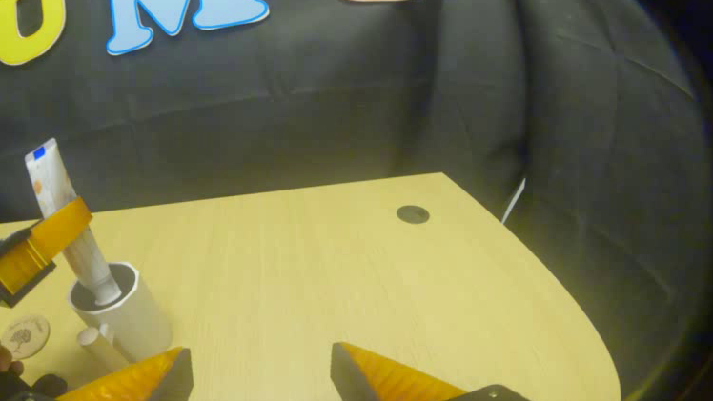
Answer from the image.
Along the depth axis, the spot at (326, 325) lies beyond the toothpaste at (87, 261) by 134 millimeters.
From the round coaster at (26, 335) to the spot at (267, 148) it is 577 millimeters.
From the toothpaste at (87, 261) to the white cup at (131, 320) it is 75 millimeters.
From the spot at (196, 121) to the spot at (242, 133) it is 101 millimeters.
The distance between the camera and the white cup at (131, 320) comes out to 197 millimeters.
